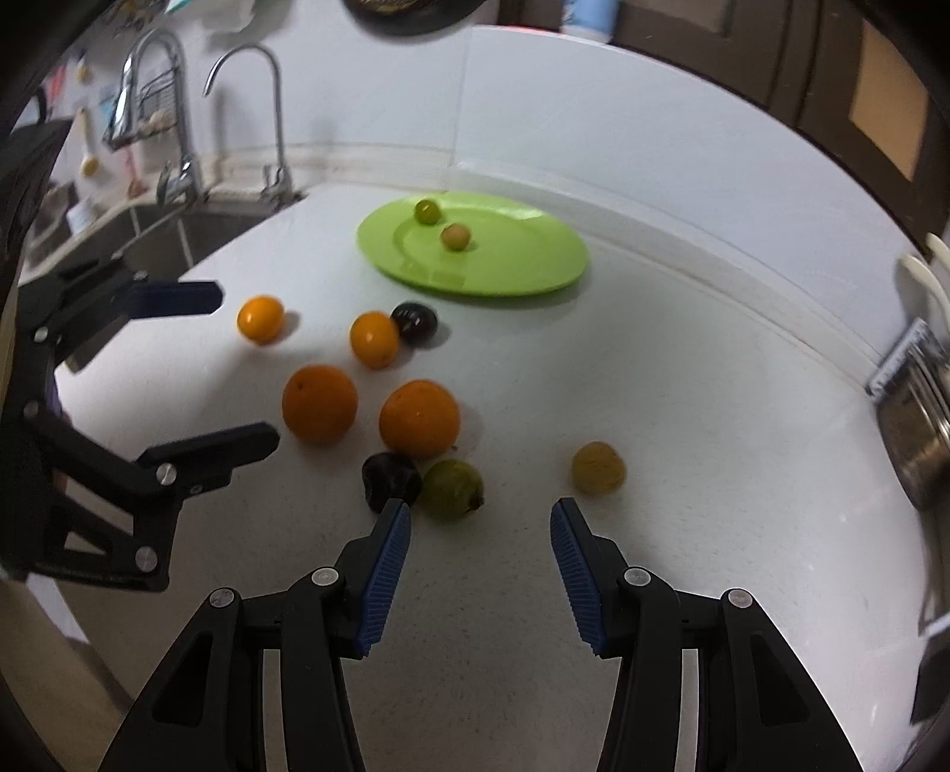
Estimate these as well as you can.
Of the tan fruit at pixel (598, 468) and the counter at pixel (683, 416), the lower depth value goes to the tan fruit.
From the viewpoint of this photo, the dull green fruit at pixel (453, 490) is 6.0 inches away.
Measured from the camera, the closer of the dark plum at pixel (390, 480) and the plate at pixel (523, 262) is the dark plum.
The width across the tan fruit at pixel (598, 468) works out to 1.1 inches.
